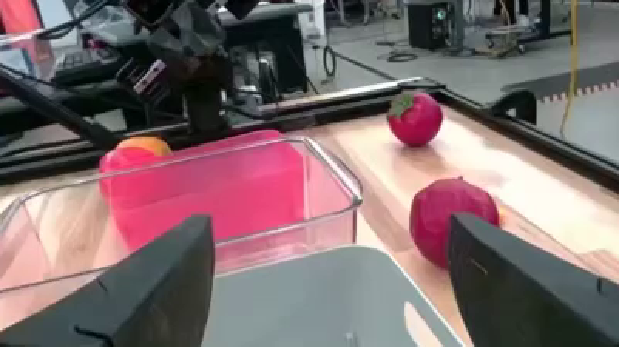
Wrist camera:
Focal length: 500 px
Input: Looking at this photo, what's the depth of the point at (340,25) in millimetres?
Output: 5307 mm
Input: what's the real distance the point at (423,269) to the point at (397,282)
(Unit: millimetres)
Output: 138 mm
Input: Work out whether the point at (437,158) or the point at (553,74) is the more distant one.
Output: the point at (553,74)
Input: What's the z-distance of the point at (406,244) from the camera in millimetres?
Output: 439 mm
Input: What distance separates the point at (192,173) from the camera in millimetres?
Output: 420 mm
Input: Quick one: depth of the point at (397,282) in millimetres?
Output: 273 mm
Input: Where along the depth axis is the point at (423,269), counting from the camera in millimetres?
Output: 403 mm
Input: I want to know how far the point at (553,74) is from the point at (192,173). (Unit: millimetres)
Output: 3900 mm
